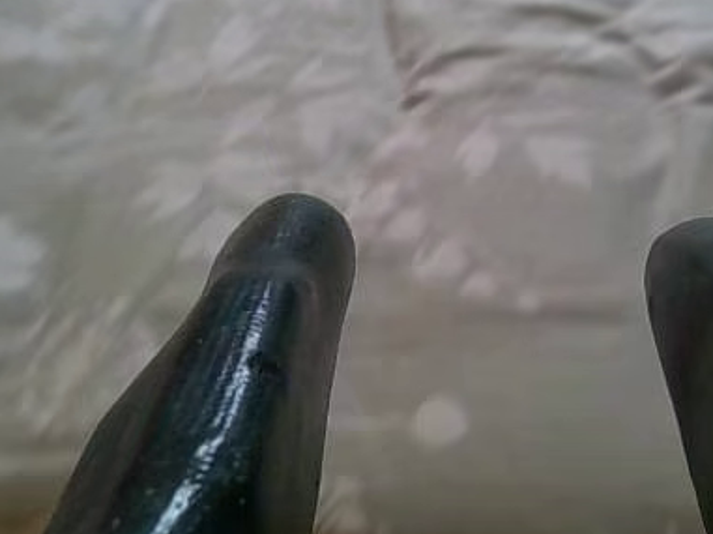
How far away does the spot at pixel (685,199) sit from the point where this was shot?
Answer: About 35.1cm
How far away does the spot at pixel (32,263) sit from the point where this was shot?
Answer: About 35.8cm
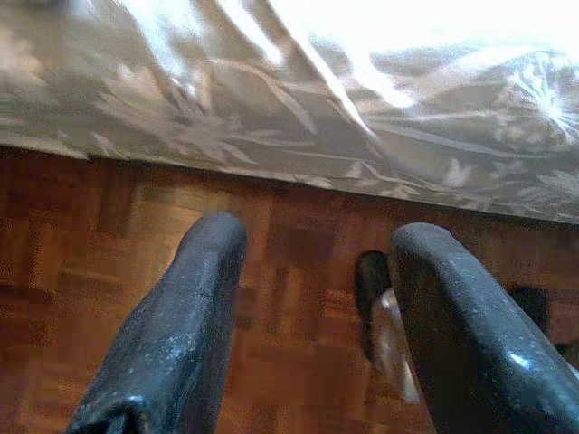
How far away does the spot at pixel (167,68) sit from the point where this was shot?
Answer: About 28.1cm
How far away does the spot at pixel (29,42) sit from the point where this was shot?
Answer: About 27.2cm
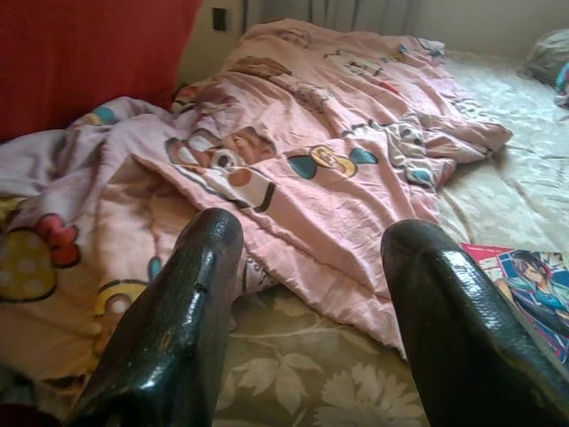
How far away does the spot at pixel (410,244) sit from the point where this was shot?
Answer: About 8.6cm
How far away does the spot at pixel (365,350) sit from the point where this was shot?
Answer: About 37.5cm
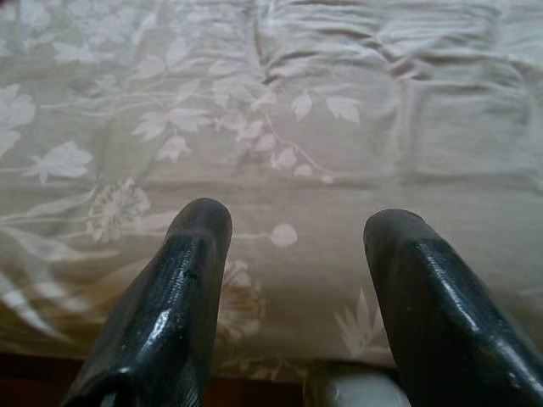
How far away does the spot at pixel (223,252) sit from the point where this was shot?
Answer: About 9.0cm
How far away does the spot at pixel (400,338) sit from the point where this was shot?
Answer: About 7.9cm
